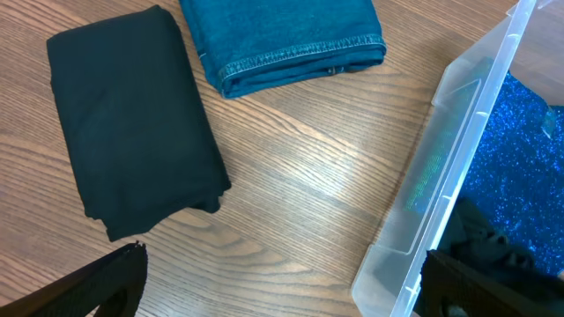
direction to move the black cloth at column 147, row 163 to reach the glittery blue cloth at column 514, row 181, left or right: right
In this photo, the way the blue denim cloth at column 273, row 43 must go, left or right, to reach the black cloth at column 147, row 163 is left.
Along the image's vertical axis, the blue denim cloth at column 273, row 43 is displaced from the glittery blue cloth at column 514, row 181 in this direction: up.
